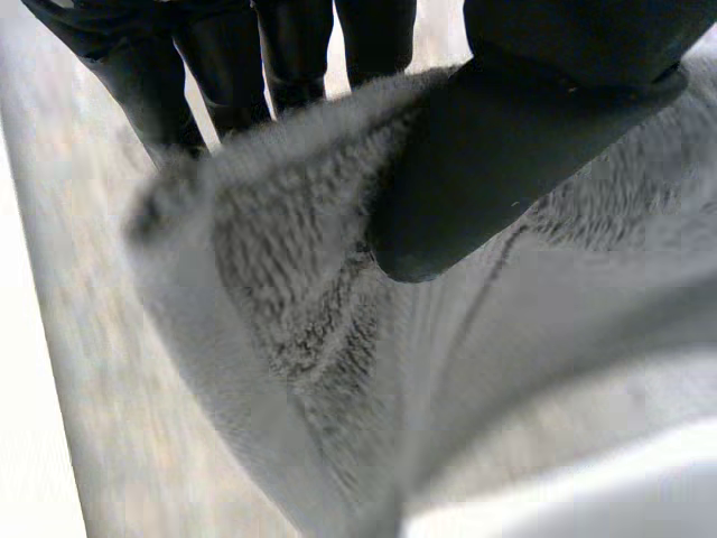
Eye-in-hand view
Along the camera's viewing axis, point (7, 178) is 0.585 m out.
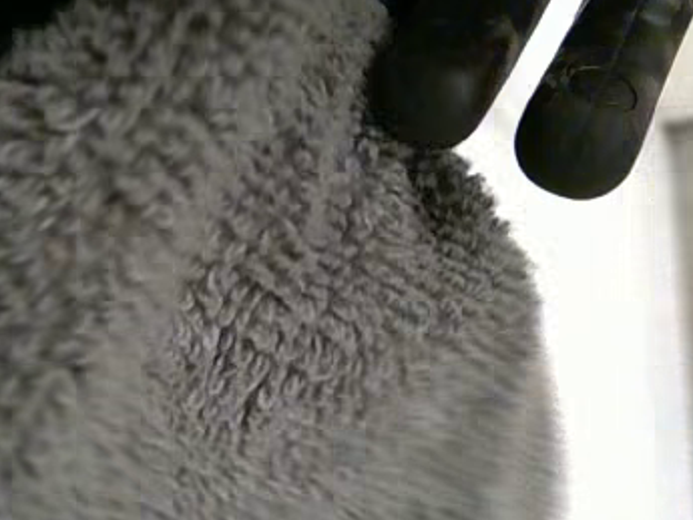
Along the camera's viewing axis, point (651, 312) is 0.622 m out.
